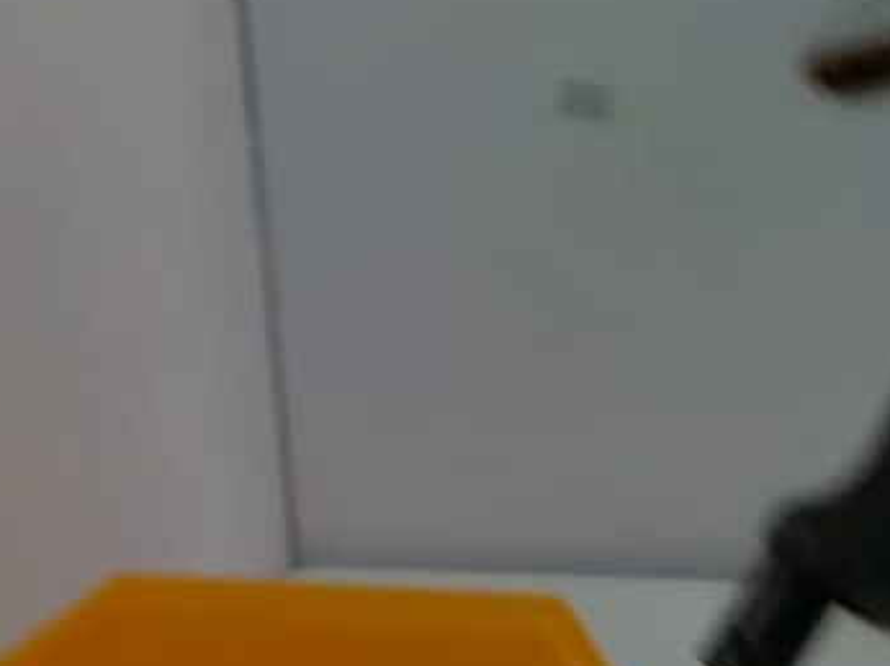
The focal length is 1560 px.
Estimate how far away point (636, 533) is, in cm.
85.5
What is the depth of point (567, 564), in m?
0.867
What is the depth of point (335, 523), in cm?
91.2
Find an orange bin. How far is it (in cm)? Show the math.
Location: (150, 651)
Edge pixels: (16, 650), (595, 650)
Apparent size = 595 - 16 = 579 px
Physical size: about 19.6 cm
Distance from the camera = focal length * physical size / apparent size = 1560 * 19.6 / 579 = 52.8 cm
